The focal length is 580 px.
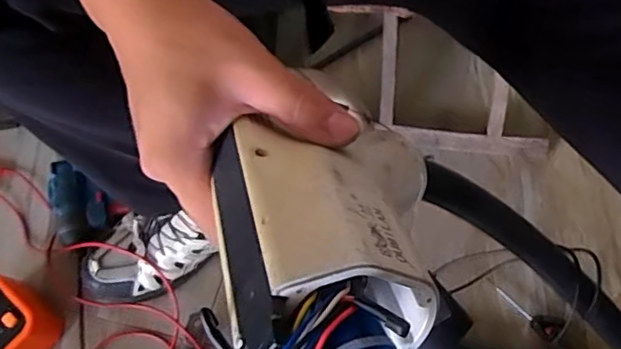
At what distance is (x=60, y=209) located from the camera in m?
0.756

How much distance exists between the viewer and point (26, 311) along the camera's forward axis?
2.300 feet

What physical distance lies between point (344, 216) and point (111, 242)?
1.859 ft

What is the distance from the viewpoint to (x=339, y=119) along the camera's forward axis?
26.8 cm

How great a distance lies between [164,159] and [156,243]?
1.421ft

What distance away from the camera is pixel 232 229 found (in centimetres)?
24.2

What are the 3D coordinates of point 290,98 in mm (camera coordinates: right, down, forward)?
(-8, -35, 269)

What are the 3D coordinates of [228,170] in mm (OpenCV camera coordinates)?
(-35, -2, 264)

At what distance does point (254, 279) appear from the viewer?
21.2 cm

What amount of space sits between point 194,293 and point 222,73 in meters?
0.500

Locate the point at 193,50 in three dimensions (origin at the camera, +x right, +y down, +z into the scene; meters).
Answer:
(-0.052, -0.057, 0.271)

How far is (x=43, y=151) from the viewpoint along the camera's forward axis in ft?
2.852

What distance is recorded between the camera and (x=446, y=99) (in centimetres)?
78.3

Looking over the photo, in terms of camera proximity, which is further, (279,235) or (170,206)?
(170,206)

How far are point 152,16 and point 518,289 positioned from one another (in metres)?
0.539

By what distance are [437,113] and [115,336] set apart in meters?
0.497

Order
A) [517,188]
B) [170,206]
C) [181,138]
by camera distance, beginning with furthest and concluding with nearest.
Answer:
[517,188] > [170,206] > [181,138]

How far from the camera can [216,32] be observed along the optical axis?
0.900 ft

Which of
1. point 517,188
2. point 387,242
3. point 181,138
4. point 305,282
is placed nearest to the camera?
point 305,282

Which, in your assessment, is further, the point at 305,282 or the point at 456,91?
the point at 456,91

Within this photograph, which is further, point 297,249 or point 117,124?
point 117,124

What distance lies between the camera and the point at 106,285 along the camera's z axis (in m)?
0.700

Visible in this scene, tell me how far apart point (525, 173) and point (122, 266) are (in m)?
0.500
